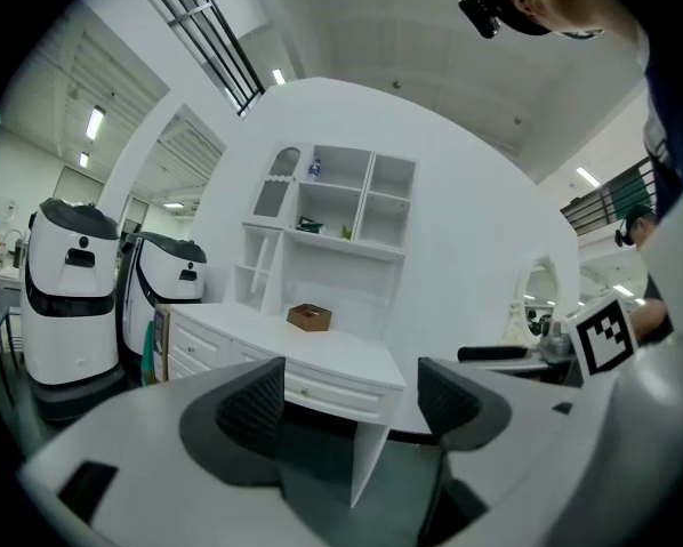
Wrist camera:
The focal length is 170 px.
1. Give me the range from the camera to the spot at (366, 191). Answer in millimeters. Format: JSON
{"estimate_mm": 926}
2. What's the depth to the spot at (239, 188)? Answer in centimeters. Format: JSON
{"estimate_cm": 145.6}
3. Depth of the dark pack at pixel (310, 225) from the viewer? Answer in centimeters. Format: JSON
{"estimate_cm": 97.0}
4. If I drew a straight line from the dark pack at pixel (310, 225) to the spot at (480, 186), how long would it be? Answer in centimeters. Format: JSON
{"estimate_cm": 136.1}
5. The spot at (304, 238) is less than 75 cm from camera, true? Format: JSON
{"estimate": false}
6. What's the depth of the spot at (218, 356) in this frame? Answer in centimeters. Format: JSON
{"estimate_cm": 53.3}
